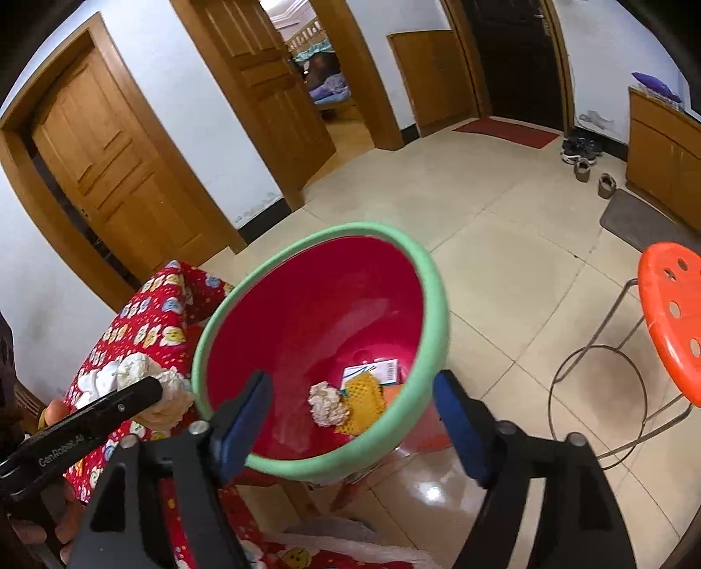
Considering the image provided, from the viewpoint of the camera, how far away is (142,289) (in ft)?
1.359

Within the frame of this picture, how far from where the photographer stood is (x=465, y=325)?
0.738 m

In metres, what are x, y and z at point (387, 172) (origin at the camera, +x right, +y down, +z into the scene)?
(0.225, -0.827, 1.530)

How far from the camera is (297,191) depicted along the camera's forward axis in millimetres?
1565

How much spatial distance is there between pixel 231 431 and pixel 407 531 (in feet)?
2.100

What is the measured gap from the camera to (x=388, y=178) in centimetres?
146.1

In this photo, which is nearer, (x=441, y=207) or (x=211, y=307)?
(x=211, y=307)

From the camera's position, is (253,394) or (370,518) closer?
(253,394)

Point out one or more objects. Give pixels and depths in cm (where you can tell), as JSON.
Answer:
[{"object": "printed card", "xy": [377, 370]}, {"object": "smaller paper wad", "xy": [327, 403], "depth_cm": 37.7}, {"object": "orange stool", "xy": [670, 307]}]

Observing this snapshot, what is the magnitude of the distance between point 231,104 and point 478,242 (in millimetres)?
1401

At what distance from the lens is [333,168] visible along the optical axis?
186.7cm

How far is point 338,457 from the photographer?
14.5 centimetres

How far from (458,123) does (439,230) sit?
4.996 ft

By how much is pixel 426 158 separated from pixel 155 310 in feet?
5.539

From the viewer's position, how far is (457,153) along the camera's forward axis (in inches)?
55.44

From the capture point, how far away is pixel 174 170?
1.080 metres

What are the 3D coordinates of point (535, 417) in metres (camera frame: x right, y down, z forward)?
(0.449, 0.275, 0.501)
